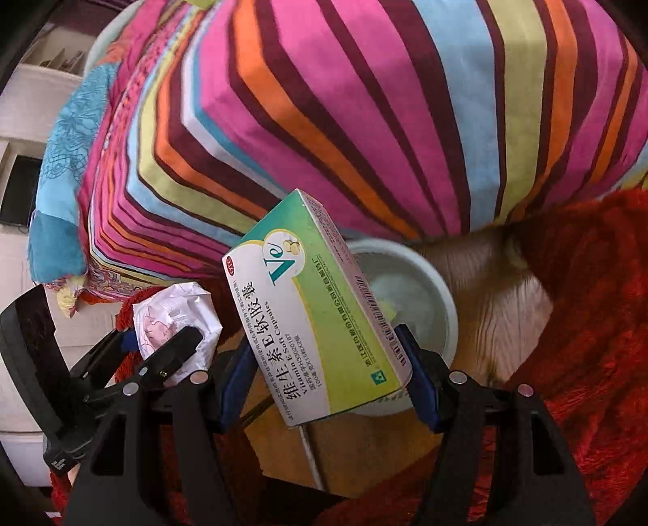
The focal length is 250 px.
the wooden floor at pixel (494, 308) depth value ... 16.6 inches
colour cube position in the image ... Not visible
